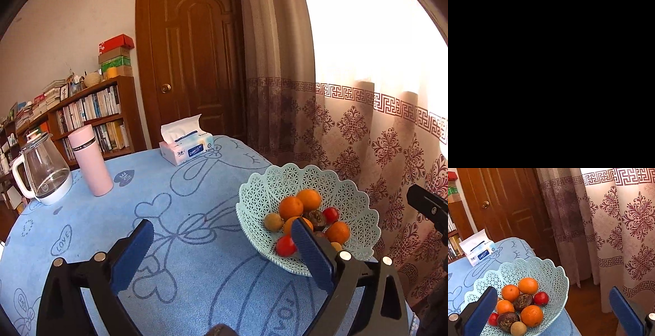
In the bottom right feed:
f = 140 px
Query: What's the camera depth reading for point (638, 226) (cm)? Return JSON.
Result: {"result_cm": 32.6}
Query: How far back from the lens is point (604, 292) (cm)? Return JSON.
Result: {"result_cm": 75.8}
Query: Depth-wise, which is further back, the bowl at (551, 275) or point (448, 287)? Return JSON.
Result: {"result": "point (448, 287)"}
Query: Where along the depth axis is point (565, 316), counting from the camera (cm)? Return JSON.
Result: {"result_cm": 23.3}
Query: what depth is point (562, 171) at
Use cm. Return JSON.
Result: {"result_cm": 77.7}
